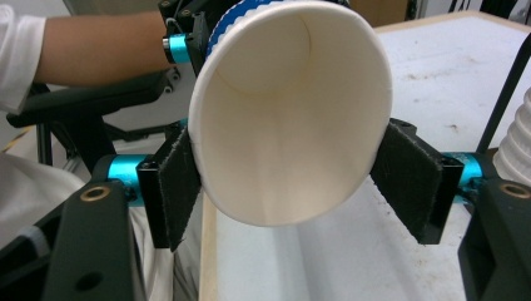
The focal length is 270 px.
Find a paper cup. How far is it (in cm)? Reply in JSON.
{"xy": [289, 108], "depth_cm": 15.4}
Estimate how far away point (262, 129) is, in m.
0.15
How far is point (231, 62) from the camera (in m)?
0.14
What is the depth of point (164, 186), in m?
0.07
